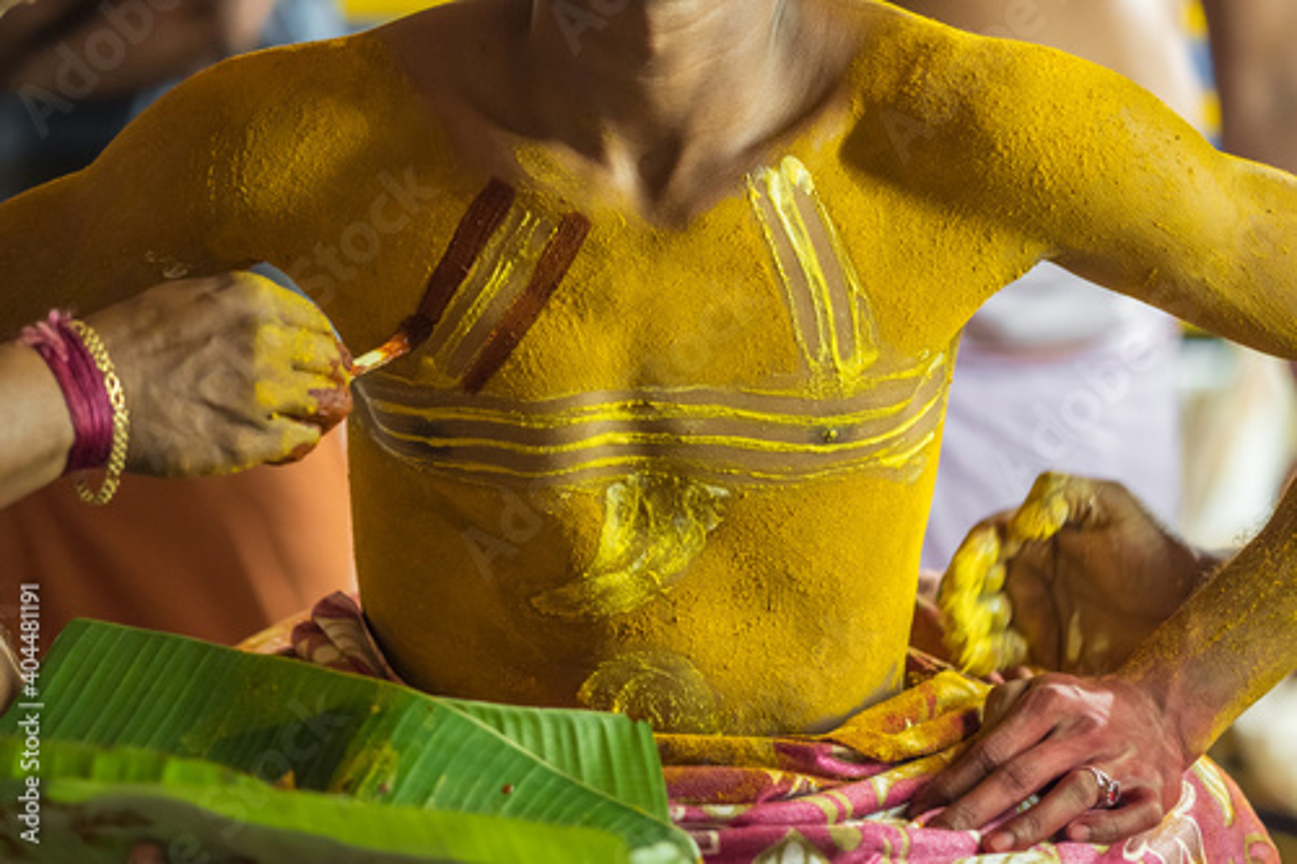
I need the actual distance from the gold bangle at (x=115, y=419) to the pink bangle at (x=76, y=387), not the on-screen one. 2.1 cm
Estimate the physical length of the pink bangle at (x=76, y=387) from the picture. It measures roughly 6.6 cm.
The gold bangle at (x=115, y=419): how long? About 6.9 cm.
